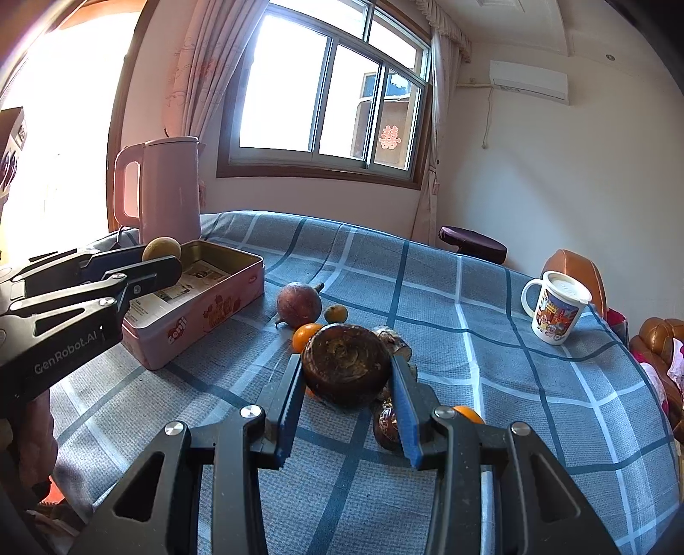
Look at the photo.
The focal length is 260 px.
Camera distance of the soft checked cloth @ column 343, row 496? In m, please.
0.132 m
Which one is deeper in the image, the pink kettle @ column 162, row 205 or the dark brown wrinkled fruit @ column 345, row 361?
The pink kettle
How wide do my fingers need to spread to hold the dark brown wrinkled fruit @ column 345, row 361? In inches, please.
1.5 in
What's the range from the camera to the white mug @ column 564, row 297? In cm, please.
28.9 cm
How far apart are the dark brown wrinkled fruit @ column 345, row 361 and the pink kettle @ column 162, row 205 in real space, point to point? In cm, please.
47.7 cm
